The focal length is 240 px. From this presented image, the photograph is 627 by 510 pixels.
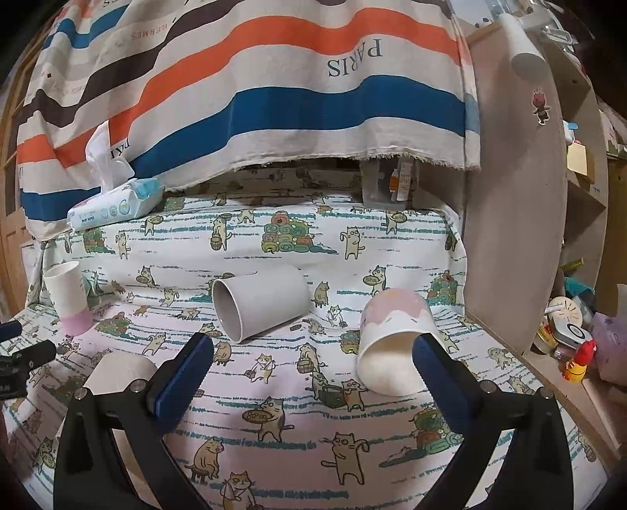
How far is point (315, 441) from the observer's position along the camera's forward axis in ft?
0.501

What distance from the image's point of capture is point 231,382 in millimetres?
216

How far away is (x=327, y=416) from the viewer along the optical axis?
0.180 m

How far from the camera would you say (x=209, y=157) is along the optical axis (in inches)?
13.70

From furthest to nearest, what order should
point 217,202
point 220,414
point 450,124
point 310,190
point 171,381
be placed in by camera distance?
point 310,190 → point 217,202 → point 450,124 → point 220,414 → point 171,381

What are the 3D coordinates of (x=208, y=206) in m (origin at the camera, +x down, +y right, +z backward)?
(-0.108, -0.194, -0.405)

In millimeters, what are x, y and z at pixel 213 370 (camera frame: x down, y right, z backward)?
(116, -110, -230)

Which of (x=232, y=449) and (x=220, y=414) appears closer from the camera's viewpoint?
(x=232, y=449)

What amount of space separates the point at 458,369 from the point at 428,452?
0.134 meters

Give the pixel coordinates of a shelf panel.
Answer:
(529, 196)

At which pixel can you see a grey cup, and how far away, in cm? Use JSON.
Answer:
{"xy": [262, 306], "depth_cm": 27.1}

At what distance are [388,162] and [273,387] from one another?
0.326 meters

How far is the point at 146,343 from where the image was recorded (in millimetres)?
257

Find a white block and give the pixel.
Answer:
(117, 373)

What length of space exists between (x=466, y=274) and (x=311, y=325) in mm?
280

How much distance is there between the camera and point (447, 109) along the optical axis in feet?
0.830

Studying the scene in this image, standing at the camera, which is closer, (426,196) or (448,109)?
(448,109)

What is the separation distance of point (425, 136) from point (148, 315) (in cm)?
48.6

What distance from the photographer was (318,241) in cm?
35.4

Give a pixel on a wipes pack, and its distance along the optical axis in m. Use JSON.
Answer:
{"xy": [114, 204], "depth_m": 0.302}

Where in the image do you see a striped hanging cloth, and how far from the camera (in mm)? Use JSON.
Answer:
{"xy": [274, 78], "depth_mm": 252}

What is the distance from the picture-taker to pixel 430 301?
40.4cm

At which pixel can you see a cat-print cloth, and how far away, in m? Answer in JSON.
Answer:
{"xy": [298, 431], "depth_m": 0.163}
